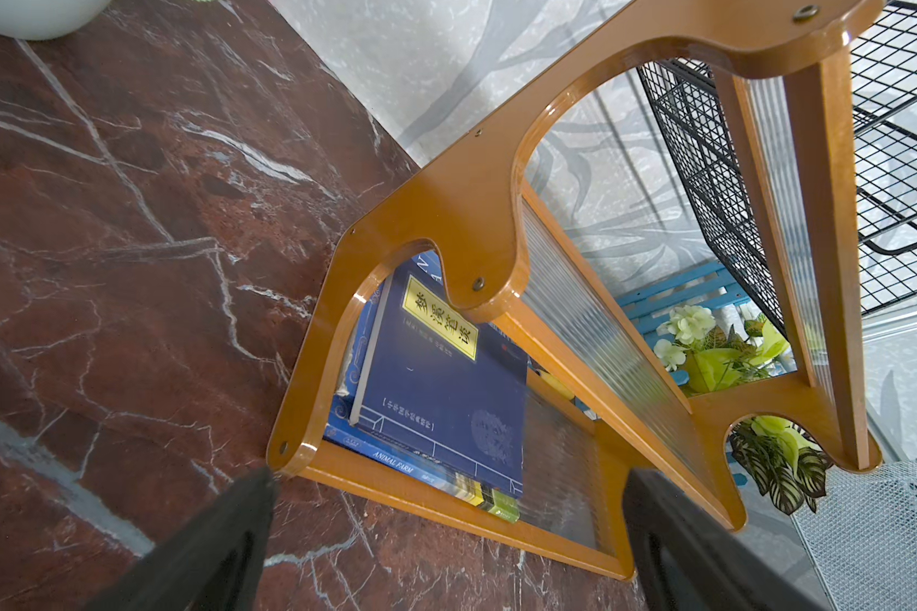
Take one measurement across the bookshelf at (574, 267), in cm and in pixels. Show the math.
Real size ≈ 44.4 cm
Endpoints: (572, 564), (577, 45)
Size in the image = √((577 - 572)² + (564 - 45)²) = 519 px
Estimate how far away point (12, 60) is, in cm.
19.1
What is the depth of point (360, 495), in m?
0.23
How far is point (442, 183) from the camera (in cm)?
24.0
